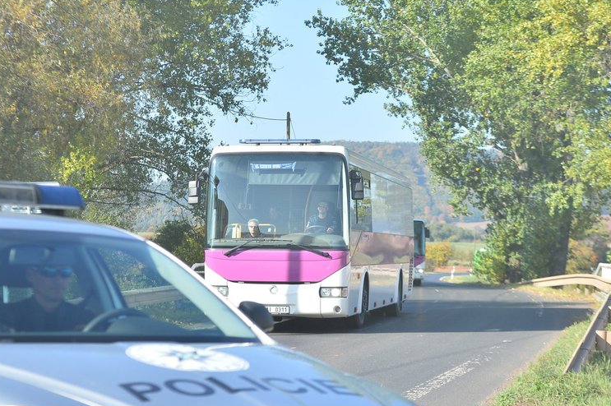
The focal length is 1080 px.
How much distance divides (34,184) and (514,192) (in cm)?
4291

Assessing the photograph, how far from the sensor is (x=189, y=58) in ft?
135

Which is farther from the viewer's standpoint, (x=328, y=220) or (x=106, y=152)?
(x=106, y=152)

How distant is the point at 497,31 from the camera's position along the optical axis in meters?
34.6

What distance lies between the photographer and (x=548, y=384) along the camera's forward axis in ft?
34.9

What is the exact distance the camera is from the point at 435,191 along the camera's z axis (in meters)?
49.8

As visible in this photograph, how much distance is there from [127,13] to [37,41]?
13.0 ft

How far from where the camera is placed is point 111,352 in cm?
398

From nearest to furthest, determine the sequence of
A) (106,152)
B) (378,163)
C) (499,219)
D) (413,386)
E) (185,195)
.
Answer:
(413,386) → (378,163) → (106,152) → (185,195) → (499,219)

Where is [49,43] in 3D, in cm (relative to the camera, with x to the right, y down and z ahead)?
(-691, -432, 2903)

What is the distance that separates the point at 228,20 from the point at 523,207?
1557cm

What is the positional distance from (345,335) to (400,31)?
92.0ft

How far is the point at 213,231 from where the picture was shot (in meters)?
19.0

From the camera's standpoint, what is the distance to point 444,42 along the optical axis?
44716mm

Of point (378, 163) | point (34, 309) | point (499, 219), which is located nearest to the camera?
point (34, 309)

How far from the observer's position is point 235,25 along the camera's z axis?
1668 inches

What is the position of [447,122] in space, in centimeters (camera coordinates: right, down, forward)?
(615, -350, 4683)

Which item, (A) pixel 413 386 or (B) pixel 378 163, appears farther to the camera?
(B) pixel 378 163

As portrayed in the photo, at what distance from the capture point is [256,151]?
19.1 metres

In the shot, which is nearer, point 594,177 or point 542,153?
point 594,177

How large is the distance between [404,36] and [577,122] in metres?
14.0

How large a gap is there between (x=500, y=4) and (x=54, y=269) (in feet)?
103

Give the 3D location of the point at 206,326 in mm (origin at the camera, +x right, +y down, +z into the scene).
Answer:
(-452, 567, 4919)
